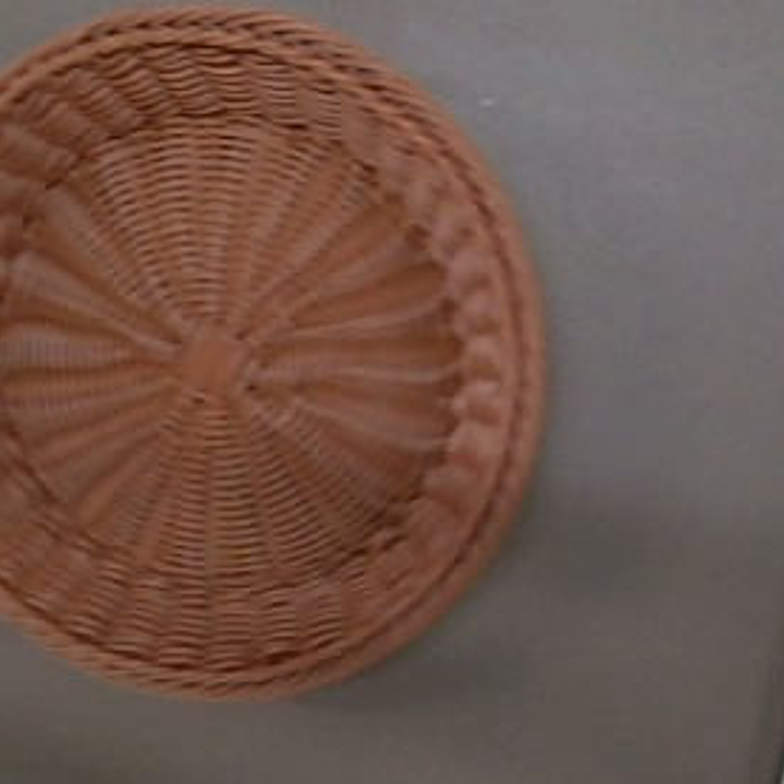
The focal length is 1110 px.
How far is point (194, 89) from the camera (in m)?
0.469
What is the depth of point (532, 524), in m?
0.513
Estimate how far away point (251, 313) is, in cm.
49.5
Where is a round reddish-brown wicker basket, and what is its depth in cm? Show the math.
Position in the image: (211, 322)
Edges: (210, 9), (210, 697)
Size in pixels = 697 - 9 = 688 px
Real size: about 28.9 cm
Depth = focal length * real size / size in pixels = 1110 * 28.9 / 688 = 46.6 cm
